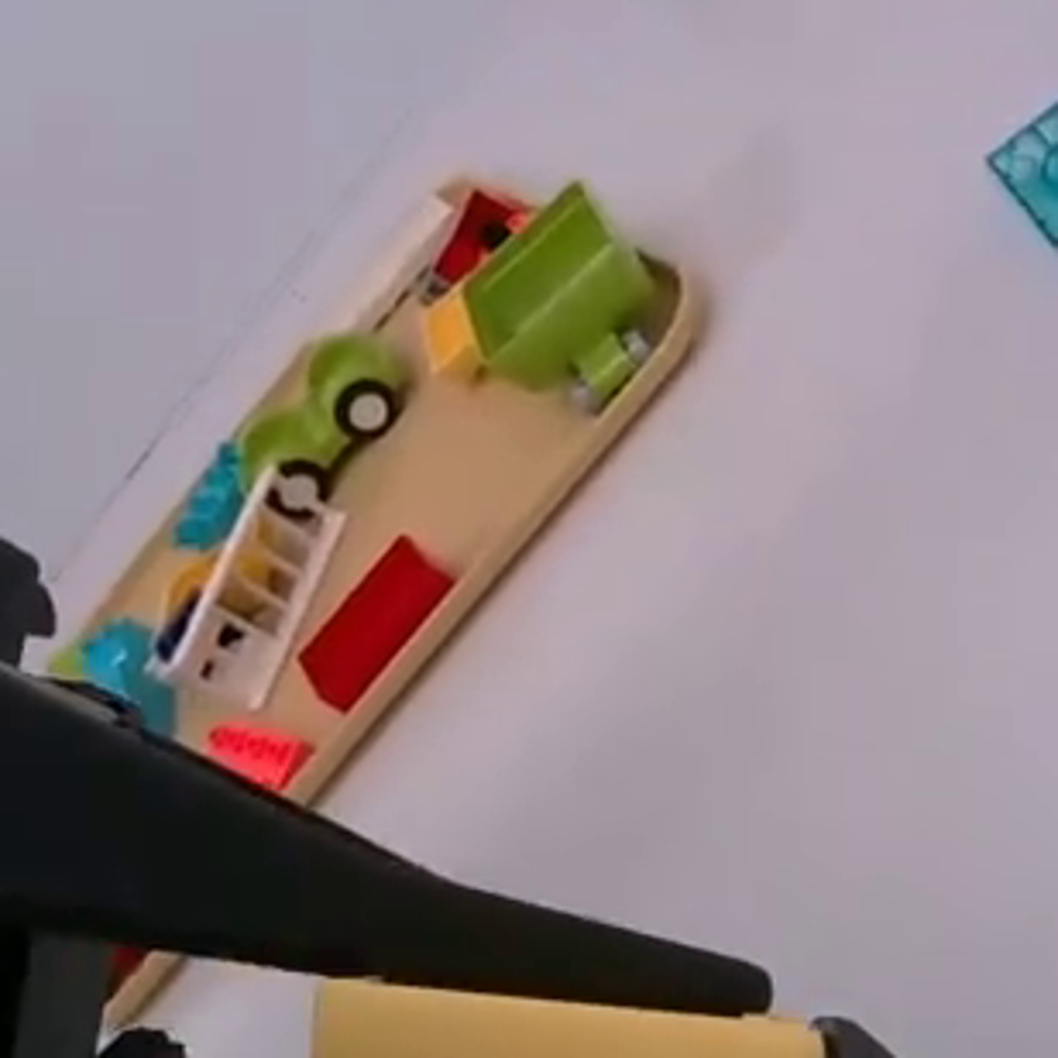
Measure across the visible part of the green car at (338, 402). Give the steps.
Physical size ≈ 7.6 cm
Edge pixels: (278, 469), (389, 347)
Apparent size = √((389 − 278)² + (469 − 347)²) = 165 px
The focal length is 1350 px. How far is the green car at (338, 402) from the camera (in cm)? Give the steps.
Distance = focal length × physical size ÷ apparent size = 1350 × 7.6 ÷ 165 = 62.2 cm
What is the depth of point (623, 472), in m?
0.475
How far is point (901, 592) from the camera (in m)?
0.359
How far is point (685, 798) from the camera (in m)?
0.375
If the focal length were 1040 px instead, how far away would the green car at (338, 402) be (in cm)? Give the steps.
Distance = focal length × physical size ÷ apparent size = 1040 × 7.6 ÷ 165 = 47.9 cm
